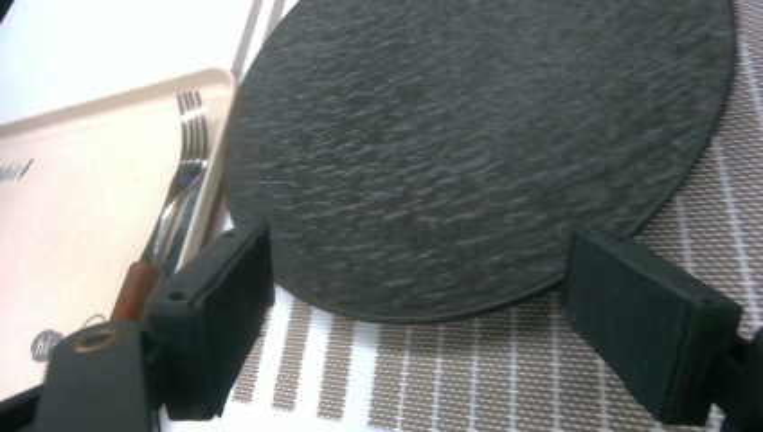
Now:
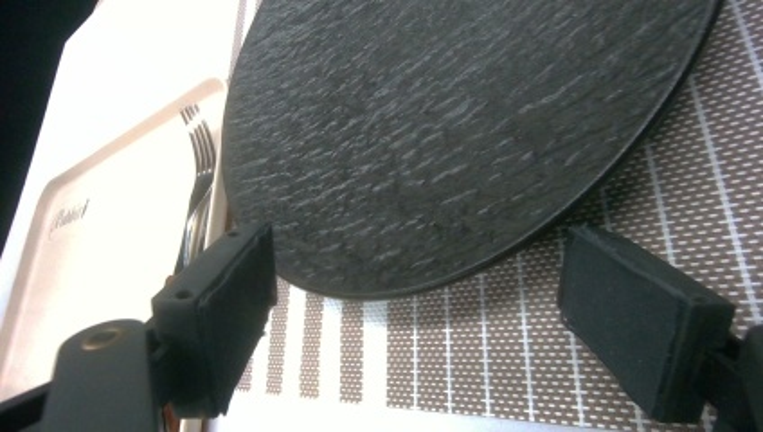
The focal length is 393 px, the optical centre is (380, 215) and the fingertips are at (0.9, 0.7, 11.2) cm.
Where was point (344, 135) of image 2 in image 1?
[358, 159]
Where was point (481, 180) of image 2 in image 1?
[495, 230]
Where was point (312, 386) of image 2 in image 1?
[288, 397]
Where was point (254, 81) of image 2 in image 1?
[268, 85]
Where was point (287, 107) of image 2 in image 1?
[299, 118]
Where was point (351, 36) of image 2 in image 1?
[376, 67]
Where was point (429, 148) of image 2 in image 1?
[444, 190]
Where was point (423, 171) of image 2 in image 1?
[437, 210]
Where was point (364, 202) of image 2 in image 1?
[374, 227]
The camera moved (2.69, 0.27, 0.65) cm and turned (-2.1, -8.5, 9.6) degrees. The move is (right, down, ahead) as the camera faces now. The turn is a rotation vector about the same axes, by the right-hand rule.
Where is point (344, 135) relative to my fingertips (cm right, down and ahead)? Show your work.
Same point in image 1: (358, 159)
Lens distortion: small
Without the rotation = (358, 159) rotated by (2.1, 8.5, -9.6) degrees = (406, 144)
Disparity in x = 406 - 344 = 62 px
Pixels from centre = 406 - 380 = 26 px
Depth = (focal length * move right - pixels from centre * move ahead) / disparity = (393 * 2.69 - 26 * 0.65) / 62 = (1057.17 - 16.9) / 62 = 1040.27 / 62 = 16.8 cm
Right of the camera = (x - centre x) * depth / focal length = (344 - 380) * 16.8 / 393 = -1.5 cm
Down from the camera = (y - centre y) * depth / focal length = (135 - 215) * 16.8 / 393 = -3.4 cm
Offset = (right, down, depth) - fingertips = (-1.5, -3.4, 16.8) - (0.9, 0.7, 11.2) = (-2.4, -4.1, 5.6) cm
Is that point where the fingertips would close? no
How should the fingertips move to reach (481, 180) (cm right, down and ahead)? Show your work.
Same point in image 1: (495, 230)
Lens distortion: small
Without the rotation = (495, 230) rotated by (2.1, 8.5, -9.6) degrees = (561, 191)
Disparity in x = 561 - 481 = 80 px
Pixels from centre = 561 - 380 = 181 px
Depth = (focal length * move right - pixels from centre * move ahead) / disparity = (393 * 2.69 - 181 * 0.65) / 80 = (1057.17 - 117.65) / 80 = 939.52 / 80 = 11.7 cm
Right of the camera = (x - centre x) * depth / focal length = (481 - 380) * 11.7 / 393 = 3.0 cm
Down from the camera = (y - centre y) * depth / focal length = (180 - 215) * 11.7 / 393 = -1.0 cm
Offset = (right, down, depth) - fingertips = (3.0, -1.0, 11.7) - (0.9, 0.7, 11.2) = (2.1, -1.7, 0.5) cm
Is that point where the fingertips would close? maybe
